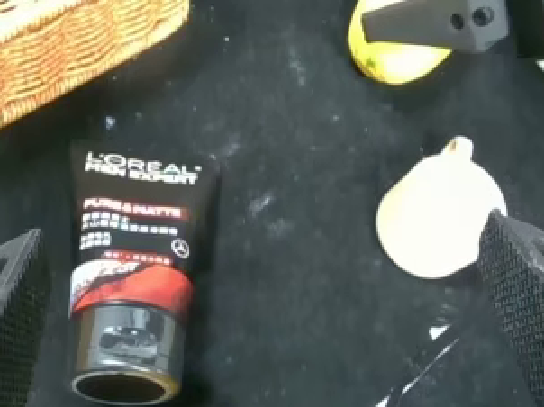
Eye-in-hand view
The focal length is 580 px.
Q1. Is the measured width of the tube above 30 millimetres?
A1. Yes.

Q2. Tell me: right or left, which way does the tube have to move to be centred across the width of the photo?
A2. right

